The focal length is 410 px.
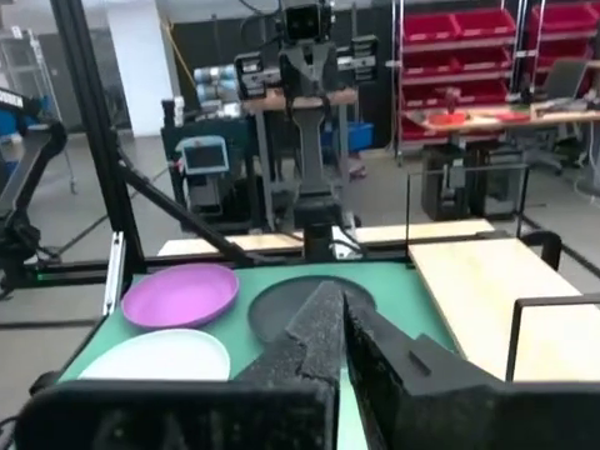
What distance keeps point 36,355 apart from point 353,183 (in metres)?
2.858

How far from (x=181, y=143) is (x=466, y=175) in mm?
1996

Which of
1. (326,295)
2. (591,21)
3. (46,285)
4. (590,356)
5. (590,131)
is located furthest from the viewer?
(591,21)

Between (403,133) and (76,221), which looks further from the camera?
(403,133)

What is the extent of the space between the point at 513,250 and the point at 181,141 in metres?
2.418

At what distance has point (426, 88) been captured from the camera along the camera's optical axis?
3.948 metres

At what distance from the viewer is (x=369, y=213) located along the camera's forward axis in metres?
3.237

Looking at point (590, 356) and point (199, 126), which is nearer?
point (590, 356)

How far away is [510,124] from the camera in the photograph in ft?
8.997

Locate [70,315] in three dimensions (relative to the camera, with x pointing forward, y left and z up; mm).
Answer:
(2295, 1320, -520)

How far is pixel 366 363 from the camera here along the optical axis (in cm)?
7.8

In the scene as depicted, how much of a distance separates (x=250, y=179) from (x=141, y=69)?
224.1 centimetres

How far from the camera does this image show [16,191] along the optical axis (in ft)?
2.612

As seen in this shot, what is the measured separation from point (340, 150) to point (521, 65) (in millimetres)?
2202

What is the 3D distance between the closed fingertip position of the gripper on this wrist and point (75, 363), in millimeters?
577

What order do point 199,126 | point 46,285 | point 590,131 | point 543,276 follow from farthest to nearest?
point 590,131, point 199,126, point 46,285, point 543,276

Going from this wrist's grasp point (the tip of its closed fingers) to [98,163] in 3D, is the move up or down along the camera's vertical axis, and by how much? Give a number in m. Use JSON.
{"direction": "up", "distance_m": 0.125}

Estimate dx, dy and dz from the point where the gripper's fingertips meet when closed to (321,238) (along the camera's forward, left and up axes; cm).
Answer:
(65.2, -3.1, -0.5)

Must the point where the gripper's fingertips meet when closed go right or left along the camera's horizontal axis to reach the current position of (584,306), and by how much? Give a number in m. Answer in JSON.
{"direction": "right", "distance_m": 0.352}

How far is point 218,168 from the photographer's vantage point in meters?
2.769

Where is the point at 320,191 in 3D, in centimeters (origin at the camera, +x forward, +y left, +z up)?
(72.4, -3.7, 5.9)

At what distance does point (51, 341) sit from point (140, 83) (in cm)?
309.0

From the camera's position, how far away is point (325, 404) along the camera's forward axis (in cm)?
3.5

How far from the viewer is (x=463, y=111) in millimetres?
3152

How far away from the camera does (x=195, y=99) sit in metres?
3.511

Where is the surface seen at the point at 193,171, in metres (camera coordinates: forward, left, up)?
(2.782, 0.737, 0.366)

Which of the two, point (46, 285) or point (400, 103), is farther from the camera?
point (400, 103)
